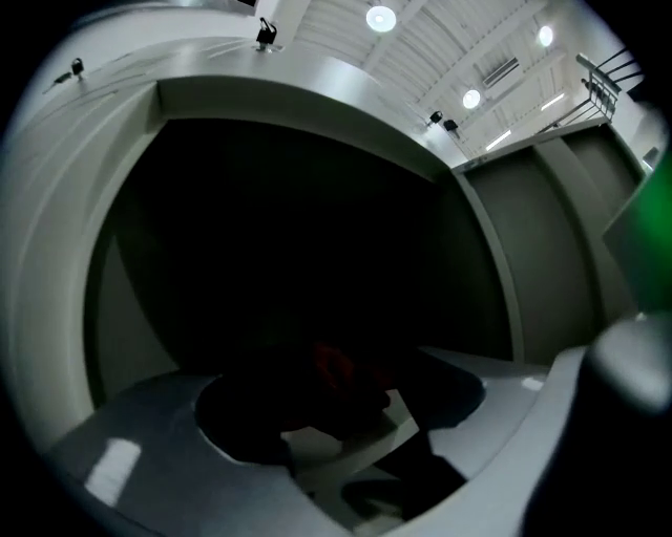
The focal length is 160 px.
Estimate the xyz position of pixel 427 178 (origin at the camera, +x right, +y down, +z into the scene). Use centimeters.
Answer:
(9.1, -8.9, 13.6)

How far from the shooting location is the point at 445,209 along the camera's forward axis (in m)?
0.14

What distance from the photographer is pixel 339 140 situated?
0.09 meters

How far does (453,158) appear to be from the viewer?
163 mm

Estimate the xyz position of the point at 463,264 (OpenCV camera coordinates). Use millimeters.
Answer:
(120, -2, 128)

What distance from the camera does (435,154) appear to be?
0.12 metres

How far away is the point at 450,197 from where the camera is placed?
5.28 inches

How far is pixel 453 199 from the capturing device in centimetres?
13.3

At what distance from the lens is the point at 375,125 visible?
0.09 m

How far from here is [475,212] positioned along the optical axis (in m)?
0.12

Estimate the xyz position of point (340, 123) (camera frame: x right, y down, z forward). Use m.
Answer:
(0.002, -0.093, 0.082)

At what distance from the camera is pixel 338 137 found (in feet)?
0.29
